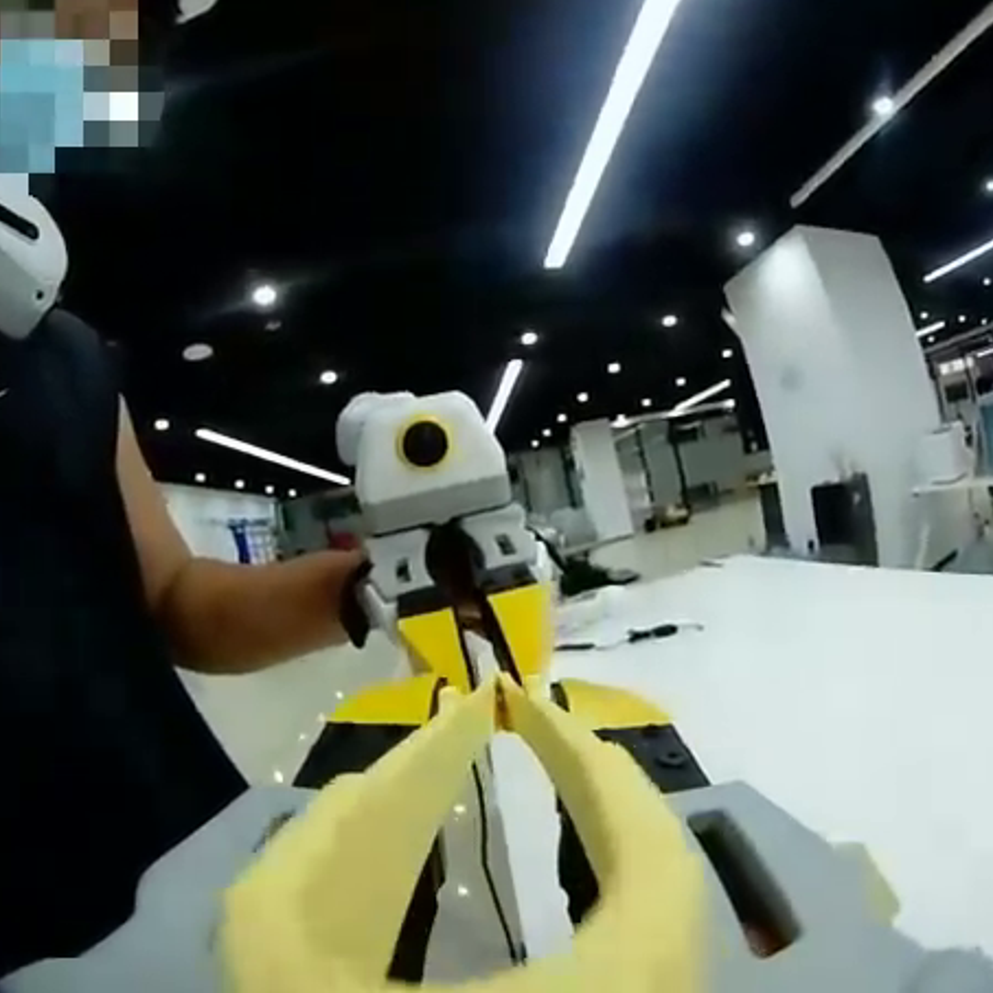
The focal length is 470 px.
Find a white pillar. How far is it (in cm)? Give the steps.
Pixel: (590, 439)
Endpoints: (588, 424), (615, 537)
Size in pixels = √((615 − 588)² + (537 − 424)²) = 116 px
Real size ≈ 149.9 cm
Depth = focal length × real size ÷ size in pixels = 470 × 149.9 ÷ 116 = 607.4 cm
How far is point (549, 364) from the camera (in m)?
4.712
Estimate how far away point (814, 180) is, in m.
1.999
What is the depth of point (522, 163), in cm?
206.4
